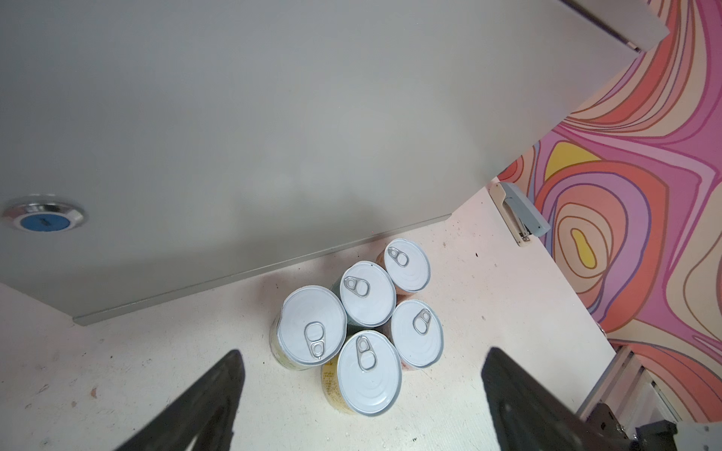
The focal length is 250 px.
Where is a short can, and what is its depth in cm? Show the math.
Location: (307, 335)
Edge pixels: (279, 313), (341, 346)
Size in the image = sqrt((341 - 279)^2 + (346 - 313)^2) = 70 px
Physical size: about 7.2 cm
Depth = focal length * physical size / size in the image = 250 * 7.2 / 70 = 25.7 cm
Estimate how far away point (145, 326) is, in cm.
25.7
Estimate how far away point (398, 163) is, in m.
0.240
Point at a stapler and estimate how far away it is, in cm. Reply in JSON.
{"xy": [525, 221], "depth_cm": 57.1}
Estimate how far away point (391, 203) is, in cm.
32.1
